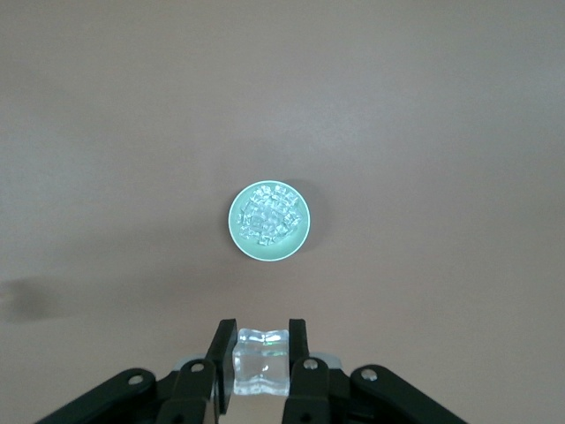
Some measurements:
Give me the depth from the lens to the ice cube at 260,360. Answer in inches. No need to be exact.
6

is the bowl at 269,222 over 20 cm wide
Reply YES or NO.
NO

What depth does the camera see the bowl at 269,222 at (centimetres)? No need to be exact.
59

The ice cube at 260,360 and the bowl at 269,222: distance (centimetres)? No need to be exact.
44

